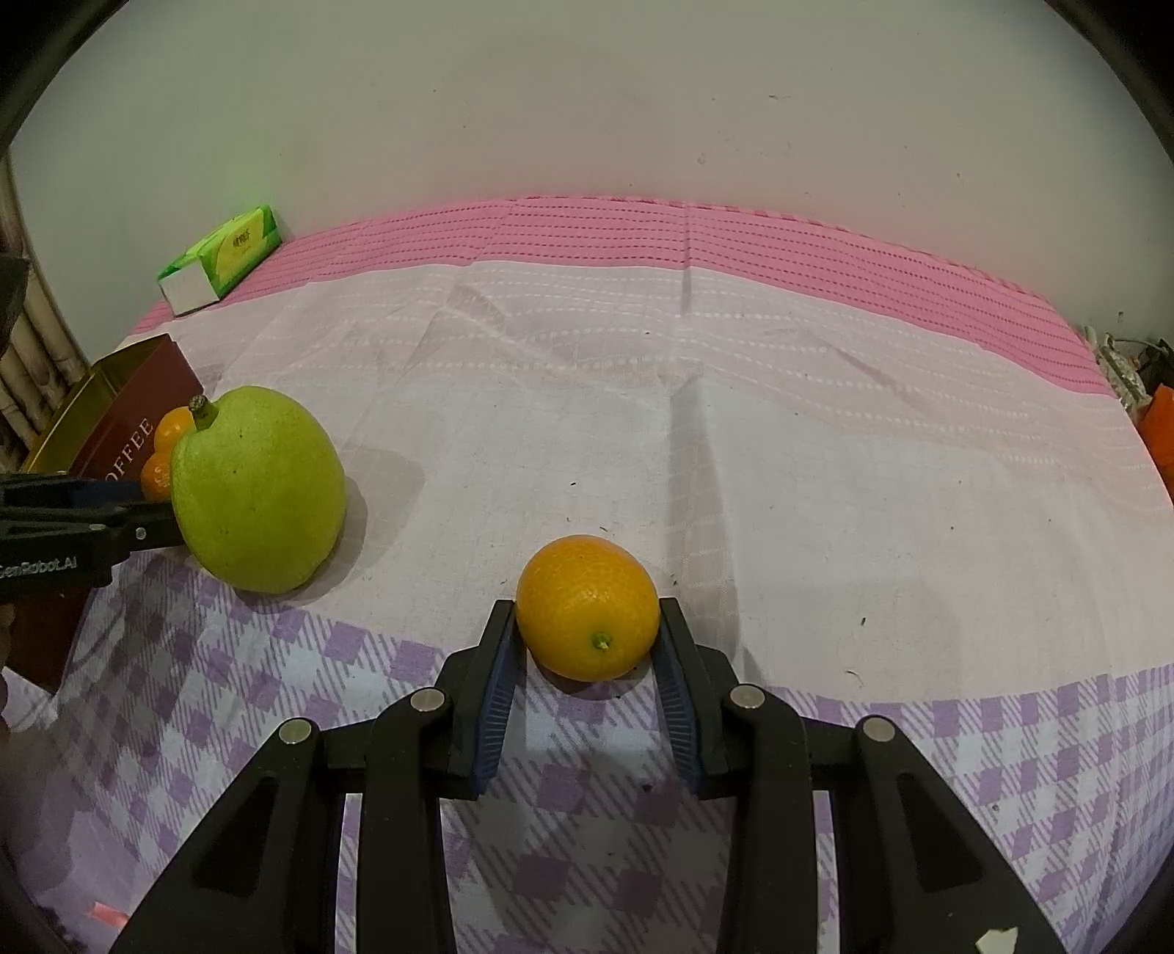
The small orange citrus is approximately 3.4 cm in width.
The estimated depth of the small orange citrus from the camera is 9.7 cm.
